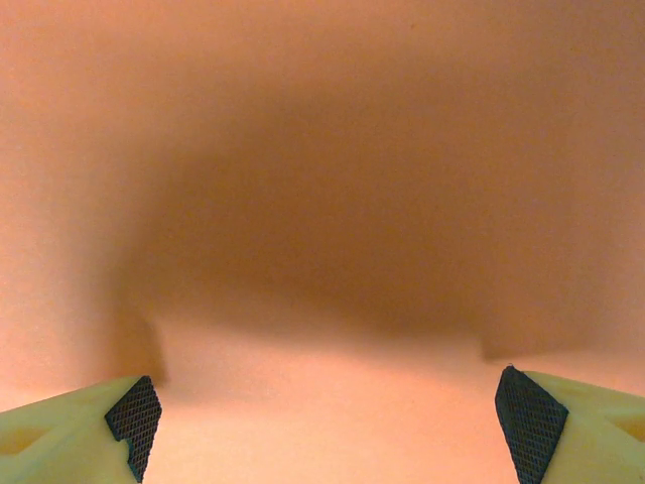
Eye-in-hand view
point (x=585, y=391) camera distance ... 0.076m
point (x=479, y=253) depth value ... 0.097m
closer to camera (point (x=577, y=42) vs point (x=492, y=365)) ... point (x=577, y=42)
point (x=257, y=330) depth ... 0.098m
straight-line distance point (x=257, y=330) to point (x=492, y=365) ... 0.063m
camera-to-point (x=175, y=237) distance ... 0.091m
